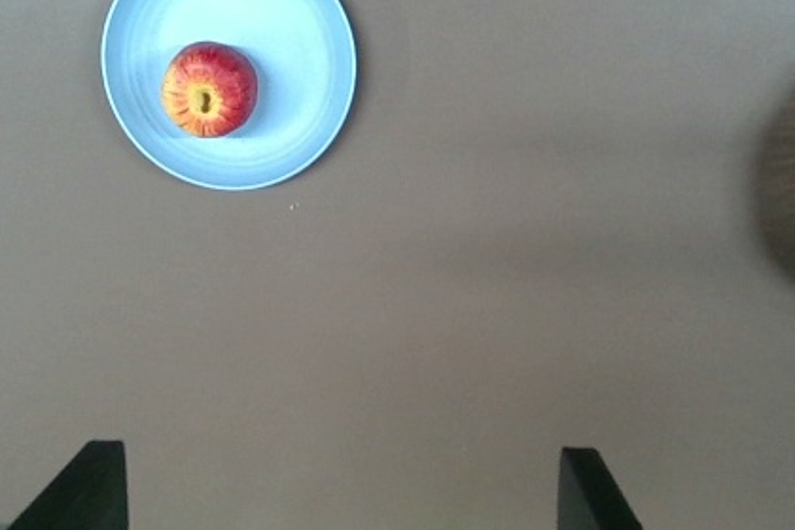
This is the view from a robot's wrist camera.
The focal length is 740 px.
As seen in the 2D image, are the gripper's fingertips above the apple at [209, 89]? No.
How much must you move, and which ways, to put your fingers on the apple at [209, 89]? 122 mm to the left, 119 mm up and 382 mm forward in the hand's frame.
